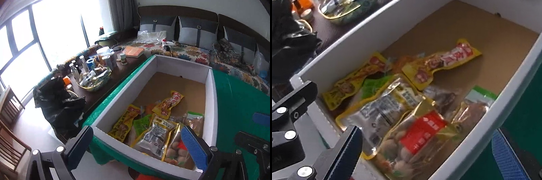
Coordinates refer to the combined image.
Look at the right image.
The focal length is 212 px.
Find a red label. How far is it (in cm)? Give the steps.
Position in the image: (424, 130)
Edge pixels: (404, 148), (439, 114)
Apparent size = sqrt((439 - 404)^2 + (148 - 114)^2) = 49 px
Physical size ≈ 6.9 cm
Depth = focal length * physical size / apparent size = 212 * 6.9 / 49 = 29.9 cm
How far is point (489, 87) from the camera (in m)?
0.380
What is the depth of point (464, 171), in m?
0.293
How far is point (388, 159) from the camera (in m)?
0.281
